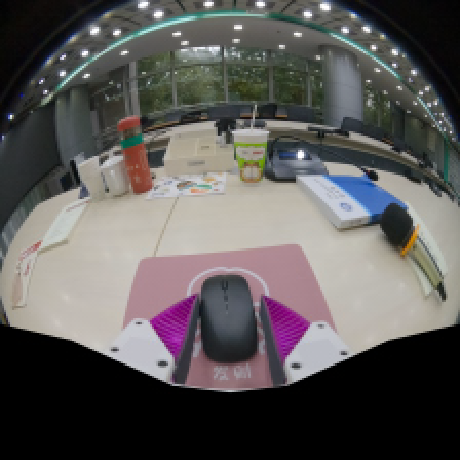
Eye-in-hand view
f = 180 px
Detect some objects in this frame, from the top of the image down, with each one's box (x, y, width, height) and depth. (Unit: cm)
- red thermos bottle: [117, 115, 37, 78]; 38.0 cm
- green and white cup: [232, 129, 37, 54]; 38.1 cm
- beige box: [164, 129, 70, 48]; 53.3 cm
- white mug: [101, 156, 28, 41]; 41.7 cm
- white mug: [78, 156, 27, 45]; 39.6 cm
- colorful sticker sheet: [146, 172, 80, 27]; 46.9 cm
- white paper cup: [82, 172, 23, 29]; 43.6 cm
- blue and white book: [296, 175, 111, 53]; 32.5 cm
- pink mouse pad: [123, 244, 212, 146]; 23.2 cm
- black computer mouse: [199, 275, 58, 88]; 16.5 cm

